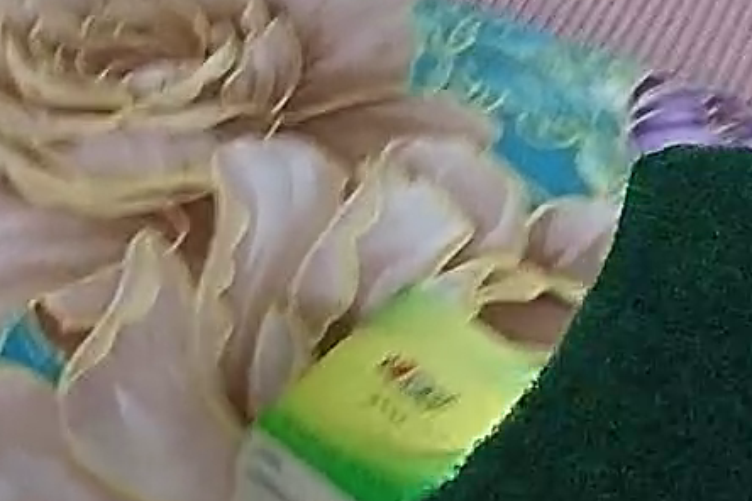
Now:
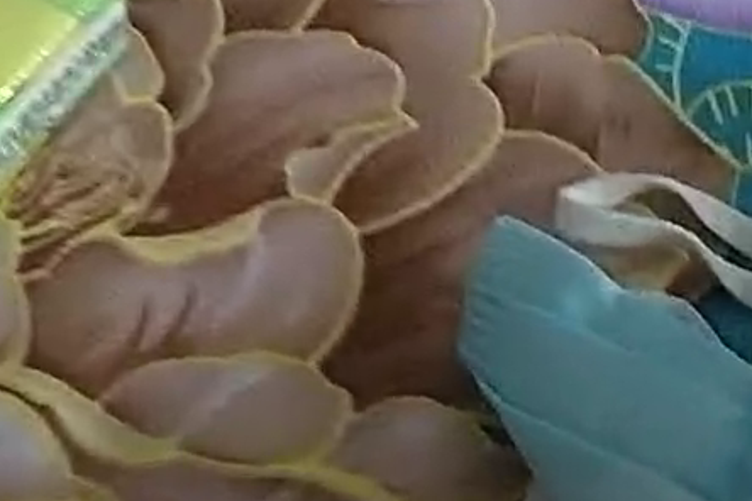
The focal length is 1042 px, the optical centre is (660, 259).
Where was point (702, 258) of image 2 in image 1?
out of view
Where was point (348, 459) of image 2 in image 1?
out of view
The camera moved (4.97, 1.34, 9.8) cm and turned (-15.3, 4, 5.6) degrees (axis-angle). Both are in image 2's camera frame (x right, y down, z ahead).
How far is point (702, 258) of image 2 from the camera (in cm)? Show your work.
Same point in image 1: out of view, so can't triangulate
Depth by eye ≈ 18.9 cm
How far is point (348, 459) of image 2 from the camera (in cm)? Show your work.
Same point in image 1: out of view, so can't triangulate
Depth by eye ≈ 15.2 cm
